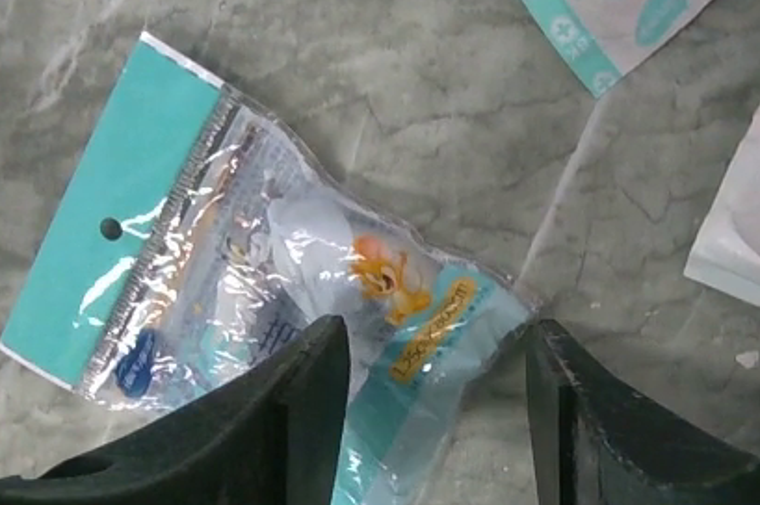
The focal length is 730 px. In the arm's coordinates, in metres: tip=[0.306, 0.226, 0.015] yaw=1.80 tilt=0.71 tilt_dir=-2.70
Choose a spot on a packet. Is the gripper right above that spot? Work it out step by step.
Packet: pixel (201, 240)
Where the gripper would land: (450, 327)
Offset right in the picture ≈ -0.052 m
Offset up in the picture ≈ 0.016 m
Picture right, in the arm's axes = (cos(yaw), sin(yaw)) = (cos(1.80), sin(1.80)) = (-0.227, 0.974)
Picture up, in the arm's axes = (-sin(yaw), cos(yaw)) = (-0.974, -0.227)
Move = offset right × picture right + offset up × picture up = -0.052 × (-0.227, 0.974) + 0.016 × (-0.974, -0.227) = (-0.004, -0.054) m
Target = tip + move = (0.306, 0.226) + (-0.004, -0.054) = (0.302, 0.172) m
Length of the move = √((-0.004)² + (-0.054)²) = 0.054 m
Lined up (within 0.02 m)? 0.054 ≥ 0.02, so no
